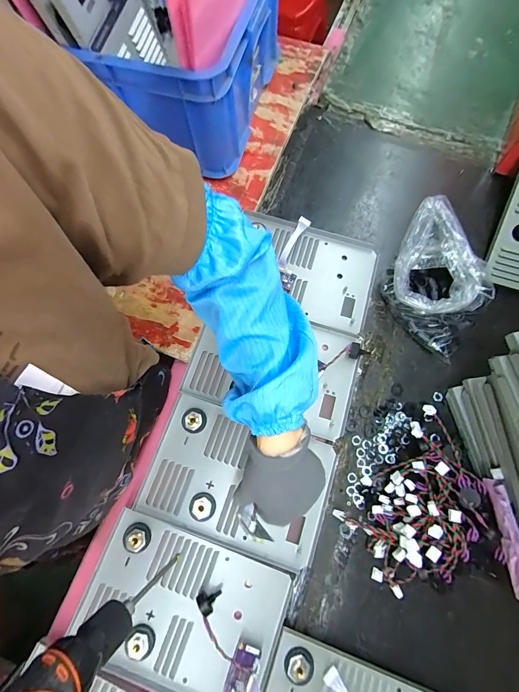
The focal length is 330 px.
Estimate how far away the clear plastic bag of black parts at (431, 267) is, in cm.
54.9
